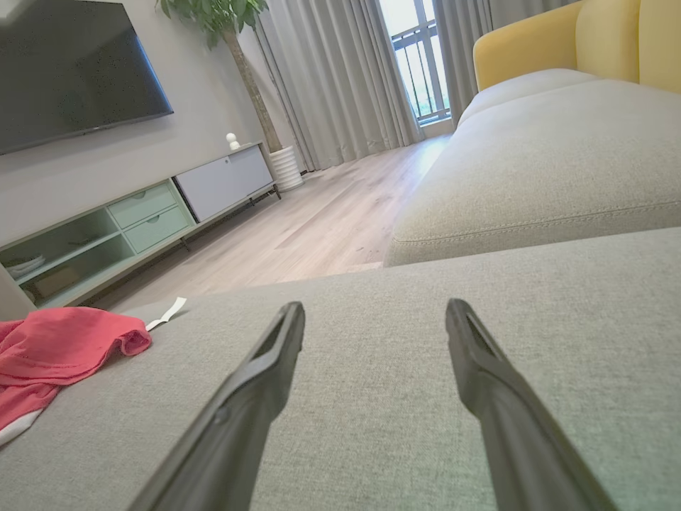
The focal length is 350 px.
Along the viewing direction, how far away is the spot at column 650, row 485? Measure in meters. Roughly 0.094 m
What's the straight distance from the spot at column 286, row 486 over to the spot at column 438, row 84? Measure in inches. Roughly 148.2 in
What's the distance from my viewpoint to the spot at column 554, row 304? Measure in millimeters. Roughly 190 mm
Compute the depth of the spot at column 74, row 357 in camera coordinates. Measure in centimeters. Roughly 35.0 cm
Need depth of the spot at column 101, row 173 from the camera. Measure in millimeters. Roughly 2280 mm
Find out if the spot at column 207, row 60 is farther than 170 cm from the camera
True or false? True
